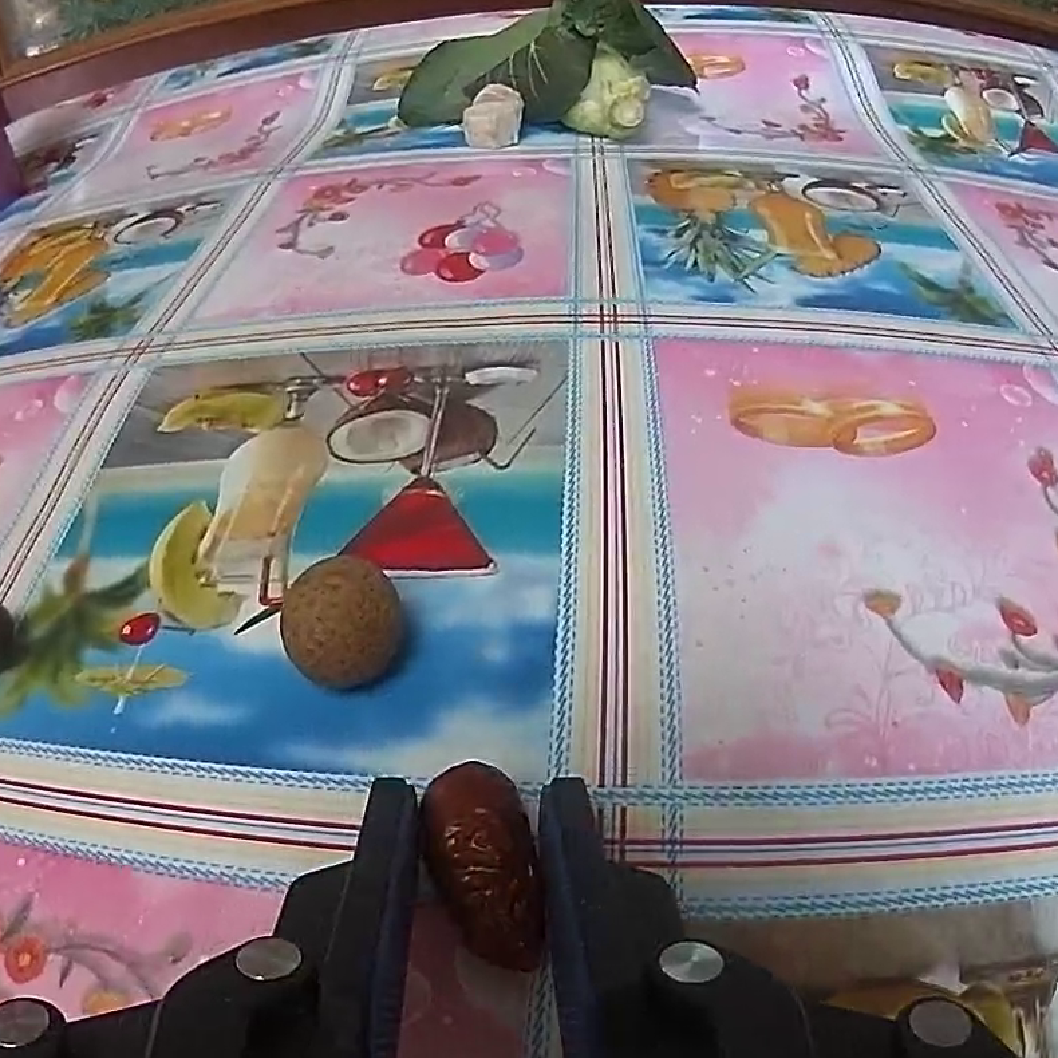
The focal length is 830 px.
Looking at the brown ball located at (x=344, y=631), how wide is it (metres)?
0.022

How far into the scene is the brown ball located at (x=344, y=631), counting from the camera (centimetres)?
13.8

